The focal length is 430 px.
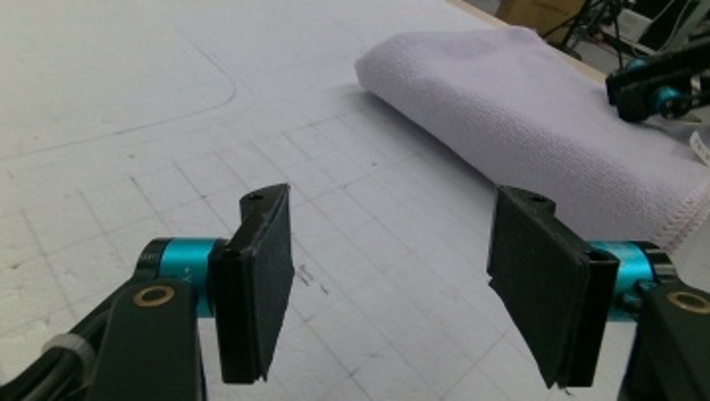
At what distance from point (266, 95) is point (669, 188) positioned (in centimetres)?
20.9

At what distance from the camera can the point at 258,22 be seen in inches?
12.80

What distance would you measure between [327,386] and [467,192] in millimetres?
134

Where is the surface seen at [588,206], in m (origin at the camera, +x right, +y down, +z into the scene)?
(0.108, 0.003, 0.200)

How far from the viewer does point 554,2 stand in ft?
8.101

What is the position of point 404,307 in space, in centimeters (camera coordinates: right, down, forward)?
(1.9, 4.1, 16.3)

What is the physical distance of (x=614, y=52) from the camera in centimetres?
273.7

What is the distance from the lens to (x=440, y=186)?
0.228 meters

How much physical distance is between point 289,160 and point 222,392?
11.6 cm

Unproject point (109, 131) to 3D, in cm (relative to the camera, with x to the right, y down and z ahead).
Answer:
(-11.3, -3.2, 19.4)

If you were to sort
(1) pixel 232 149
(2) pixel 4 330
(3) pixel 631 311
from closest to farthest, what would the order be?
1. (3) pixel 631 311
2. (2) pixel 4 330
3. (1) pixel 232 149

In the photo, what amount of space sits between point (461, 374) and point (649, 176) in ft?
0.423

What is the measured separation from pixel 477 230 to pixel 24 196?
0.625ft

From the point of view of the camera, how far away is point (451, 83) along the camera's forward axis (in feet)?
0.783

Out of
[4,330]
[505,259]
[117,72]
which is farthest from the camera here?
[117,72]

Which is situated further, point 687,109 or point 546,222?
point 687,109

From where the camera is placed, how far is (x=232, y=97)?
240 mm

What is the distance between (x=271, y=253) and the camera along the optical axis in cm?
8.5

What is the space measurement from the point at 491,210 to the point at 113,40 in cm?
24.1

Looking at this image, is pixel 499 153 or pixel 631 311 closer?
pixel 631 311

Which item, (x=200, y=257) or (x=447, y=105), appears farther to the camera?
(x=447, y=105)

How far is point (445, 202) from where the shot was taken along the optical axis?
0.218 meters

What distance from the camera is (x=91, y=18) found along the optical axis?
0.267m
